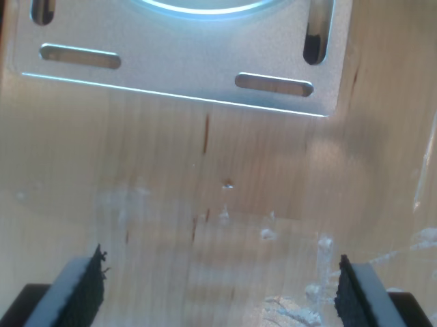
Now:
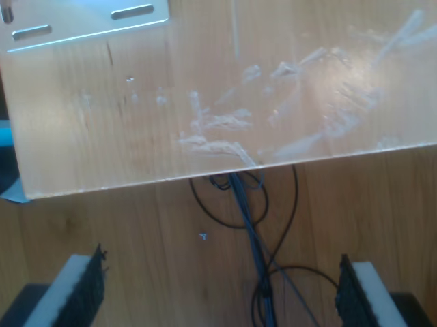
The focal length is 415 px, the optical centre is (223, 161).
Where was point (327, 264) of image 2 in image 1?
out of view
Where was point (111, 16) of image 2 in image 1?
[236, 78]
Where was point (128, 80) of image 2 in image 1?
[224, 186]
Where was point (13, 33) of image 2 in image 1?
[43, 44]
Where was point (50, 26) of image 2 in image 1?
[119, 58]
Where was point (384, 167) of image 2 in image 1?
hidden
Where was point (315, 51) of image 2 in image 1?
out of view
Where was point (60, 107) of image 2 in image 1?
[89, 195]
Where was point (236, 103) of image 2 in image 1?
[390, 277]
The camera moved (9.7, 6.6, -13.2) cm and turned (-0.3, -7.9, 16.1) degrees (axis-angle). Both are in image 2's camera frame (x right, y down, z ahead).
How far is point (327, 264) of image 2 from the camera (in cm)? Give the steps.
In image 1: out of view, so can't triangulate
Estimated depth ≈ 108.2 cm
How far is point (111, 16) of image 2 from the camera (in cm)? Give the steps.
In image 1: (236, 78)
Lens distortion: small
Corrected for the turn = (236, 78) rotated by (0.3, 7.9, -16.1) degrees = (269, 67)
Shift in x = 269 − 111 = 158 px
Pixels from centre = 269 − 223 = 46 px
Depth = (focal length × move right − pixels from centre × move ahead) ÷ shift = (415 × 9.7 − 46 × (-13.2)) ÷ 158 = (4025.5 − (-607.2)) ÷ 158 = 4632.7 ÷ 158 = 29.3 cm
